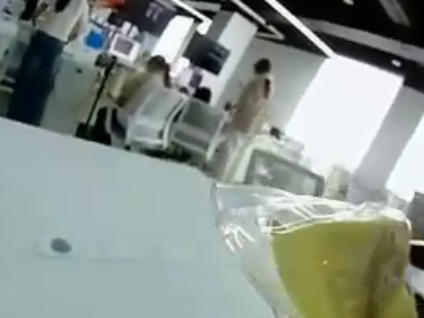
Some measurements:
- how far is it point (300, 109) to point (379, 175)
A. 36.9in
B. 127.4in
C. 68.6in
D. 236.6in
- C
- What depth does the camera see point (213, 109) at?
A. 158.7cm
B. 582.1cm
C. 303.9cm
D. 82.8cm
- C
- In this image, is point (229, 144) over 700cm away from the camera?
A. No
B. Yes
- A
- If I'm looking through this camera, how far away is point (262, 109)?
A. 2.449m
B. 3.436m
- B
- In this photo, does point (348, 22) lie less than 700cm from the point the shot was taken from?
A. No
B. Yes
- B
